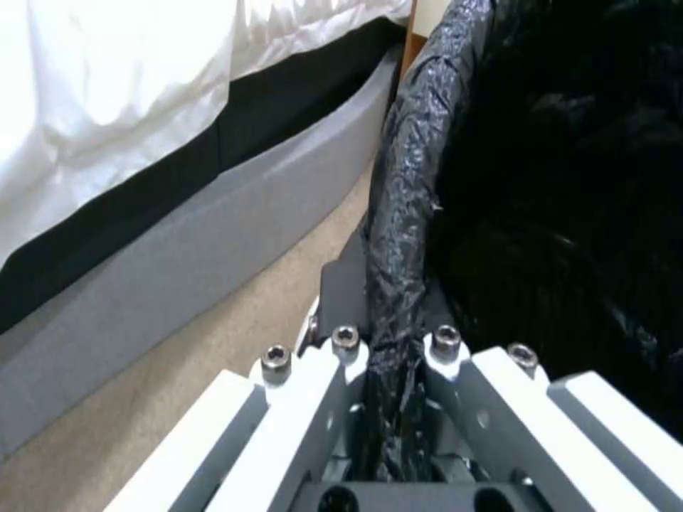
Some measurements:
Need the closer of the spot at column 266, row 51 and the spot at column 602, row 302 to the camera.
The spot at column 602, row 302

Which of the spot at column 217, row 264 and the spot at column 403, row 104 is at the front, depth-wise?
The spot at column 403, row 104

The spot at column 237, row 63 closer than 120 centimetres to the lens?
Yes

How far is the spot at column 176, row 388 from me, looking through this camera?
About 55.3 centimetres

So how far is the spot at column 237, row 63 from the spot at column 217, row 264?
About 26.3 centimetres

